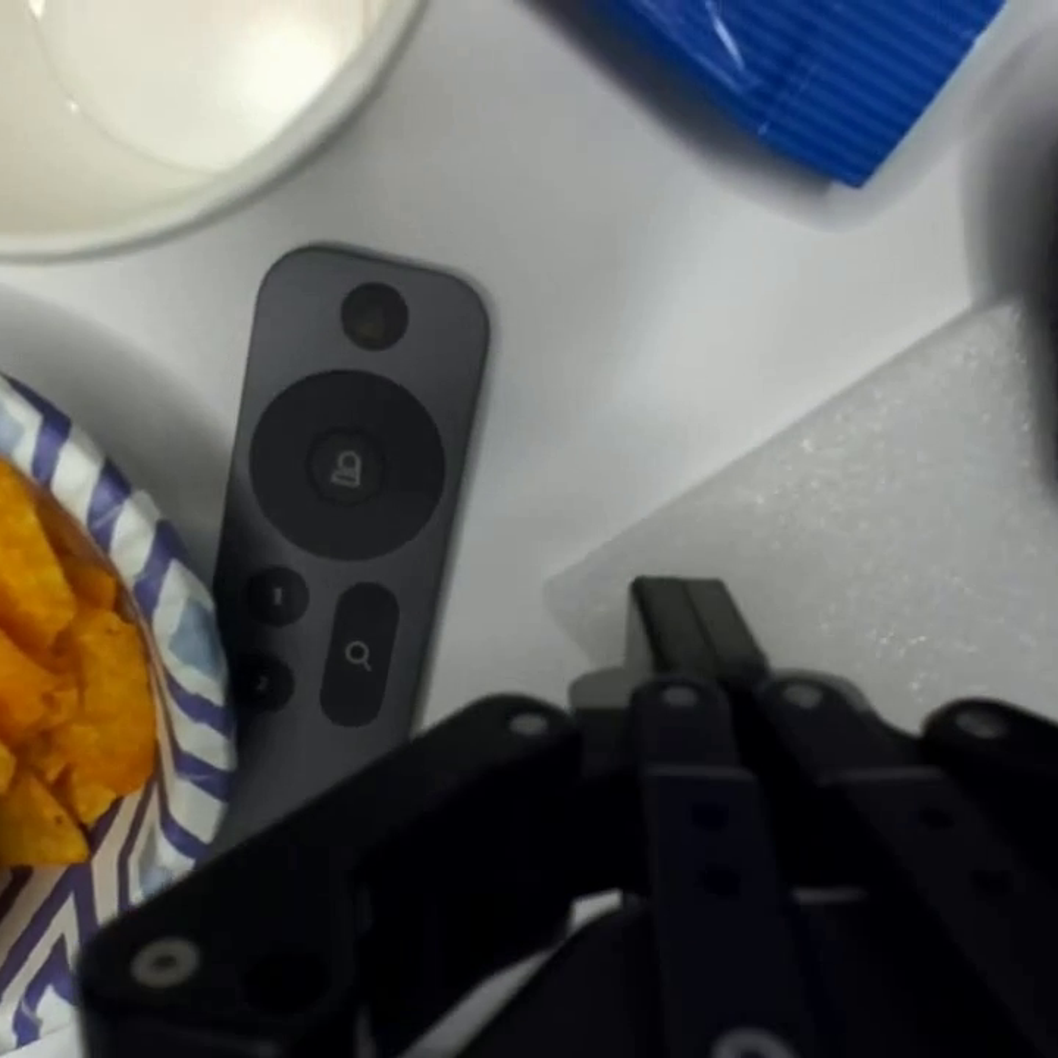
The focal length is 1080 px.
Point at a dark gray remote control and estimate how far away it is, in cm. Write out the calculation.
Location: (369, 343)
Edge pixels: (220, 538), (441, 574)
Size in pixels = sqrt((441 - 220)^2 + (574 - 538)^2) = 224 px
Physical size ≈ 4.6 cm
Depth = focal length * physical size / size in pixels = 1080 * 4.6 / 224 = 22.2 cm
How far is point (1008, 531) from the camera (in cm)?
23.0
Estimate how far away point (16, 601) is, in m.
0.208
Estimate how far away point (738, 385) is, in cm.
22.5
